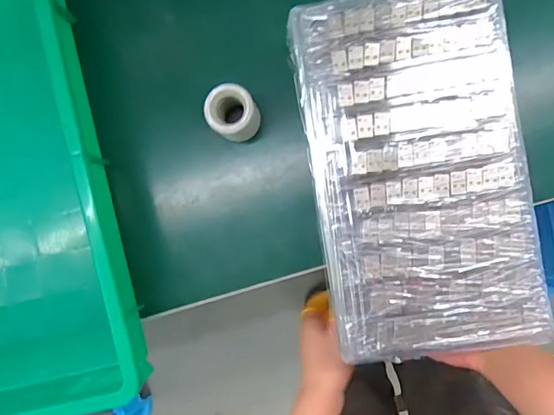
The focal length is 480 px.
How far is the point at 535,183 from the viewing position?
1.416 ft

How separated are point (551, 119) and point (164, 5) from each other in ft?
1.273

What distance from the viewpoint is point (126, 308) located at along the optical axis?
1.391 ft

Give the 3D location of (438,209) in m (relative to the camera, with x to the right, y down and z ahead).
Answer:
(0.129, 0.001, 0.380)

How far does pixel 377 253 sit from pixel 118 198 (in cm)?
27.3

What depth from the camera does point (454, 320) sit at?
0.378 meters

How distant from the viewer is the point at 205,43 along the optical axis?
0.481 metres

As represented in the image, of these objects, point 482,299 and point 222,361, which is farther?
point 222,361

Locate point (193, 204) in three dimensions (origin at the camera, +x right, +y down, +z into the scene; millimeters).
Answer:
(-84, -3, 481)

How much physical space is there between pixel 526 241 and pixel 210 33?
348 mm

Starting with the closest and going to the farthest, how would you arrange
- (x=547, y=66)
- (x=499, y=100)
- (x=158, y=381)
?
1. (x=499, y=100)
2. (x=547, y=66)
3. (x=158, y=381)

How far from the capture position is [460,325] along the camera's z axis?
0.378m

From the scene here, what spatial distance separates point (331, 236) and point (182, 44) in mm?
251

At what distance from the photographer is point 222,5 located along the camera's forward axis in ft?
1.604

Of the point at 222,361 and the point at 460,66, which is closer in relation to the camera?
the point at 460,66

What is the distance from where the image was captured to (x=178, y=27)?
0.483 meters

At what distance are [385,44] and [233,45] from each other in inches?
6.66

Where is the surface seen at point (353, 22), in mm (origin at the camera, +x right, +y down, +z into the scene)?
(62, -149, 385)

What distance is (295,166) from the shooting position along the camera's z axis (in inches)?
18.67

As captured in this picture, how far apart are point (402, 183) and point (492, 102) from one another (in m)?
0.094

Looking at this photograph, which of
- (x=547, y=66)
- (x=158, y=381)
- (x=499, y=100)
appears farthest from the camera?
(x=158, y=381)

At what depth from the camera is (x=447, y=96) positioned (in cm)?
37.9
